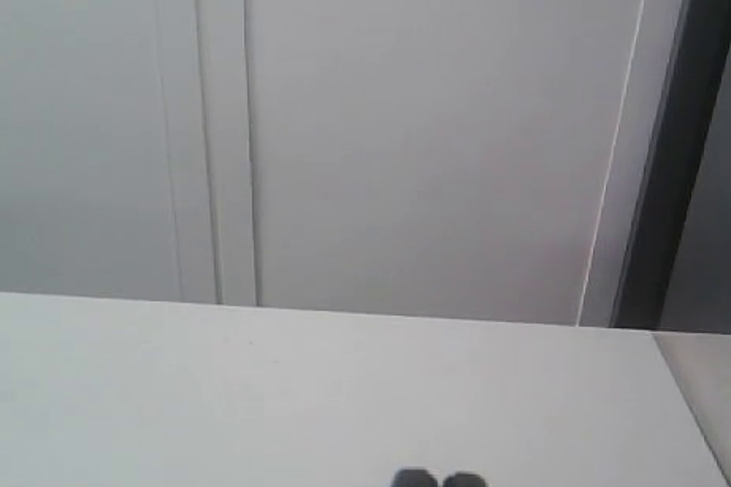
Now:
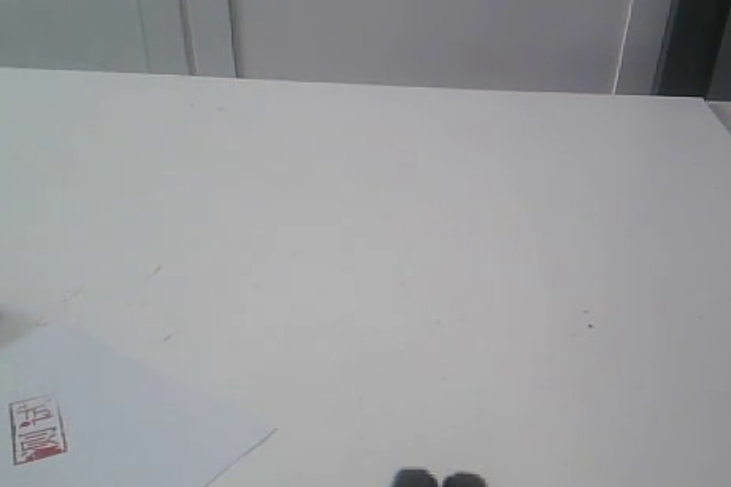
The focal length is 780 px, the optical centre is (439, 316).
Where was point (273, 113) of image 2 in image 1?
[293, 347]
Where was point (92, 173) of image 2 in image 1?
[147, 416]
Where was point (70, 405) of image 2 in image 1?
out of view
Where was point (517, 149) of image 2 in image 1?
[493, 388]
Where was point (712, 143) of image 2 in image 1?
[653, 382]
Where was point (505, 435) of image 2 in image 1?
out of view
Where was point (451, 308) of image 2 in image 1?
out of view
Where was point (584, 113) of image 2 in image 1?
[549, 347]
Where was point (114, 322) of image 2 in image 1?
out of view
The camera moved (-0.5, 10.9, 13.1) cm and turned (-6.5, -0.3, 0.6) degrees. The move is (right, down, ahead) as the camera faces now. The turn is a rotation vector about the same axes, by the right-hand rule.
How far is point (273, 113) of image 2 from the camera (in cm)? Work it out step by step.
Same point in image 1: (293, 347)
Lens distortion: small
With the camera's turn undone = (293, 347) rotated by (6.5, 0.3, -0.6) degrees = (297, 260)
Disparity in y = 260 - 113 = 147 px
Pixels from centre = 260 - 316 = -56 px
Depth = (focal length × move down - pixels from centre × move ahead) / disparity = (780 × 10.9 - (-56) × 13.1) / 147 = (8502 - (-733.6)) / 147 = 9235.6 / 147 = 62.8 cm
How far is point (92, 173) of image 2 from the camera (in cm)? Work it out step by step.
Same point in image 1: (147, 416)
Lens distortion: small
With the camera's turn undone = (147, 416) rotated by (6.5, 0.3, -0.6) degrees = (155, 330)
Disparity in y = 330 - 173 = 157 px
Pixels from centre = 330 - 316 = 14 px
Depth = (focal length × move down - pixels from centre × move ahead) / disparity = (780 × 10.9 - 14 × 13.1) / 157 = (8502 - 183.4) / 157 = 8318.6 / 157 = 53.0 cm
